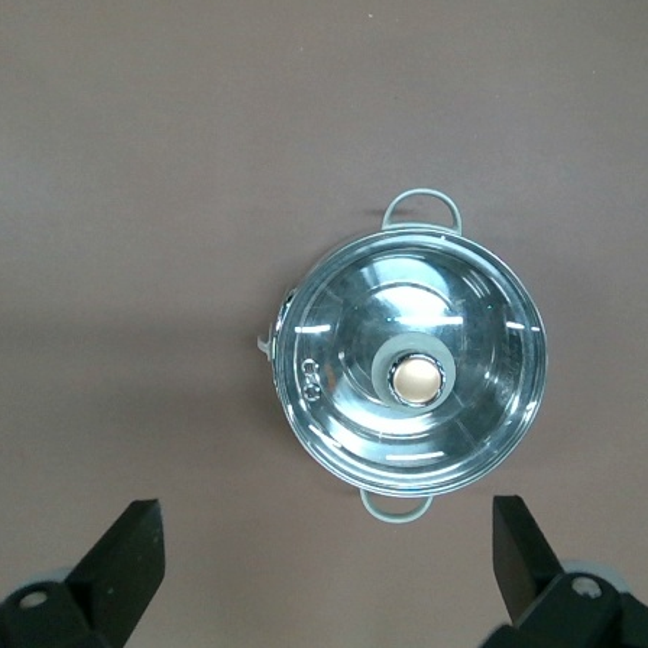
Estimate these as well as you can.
200 millimeters of clearance, enough for the pot near (408, 378)?
A. Yes B. No
B
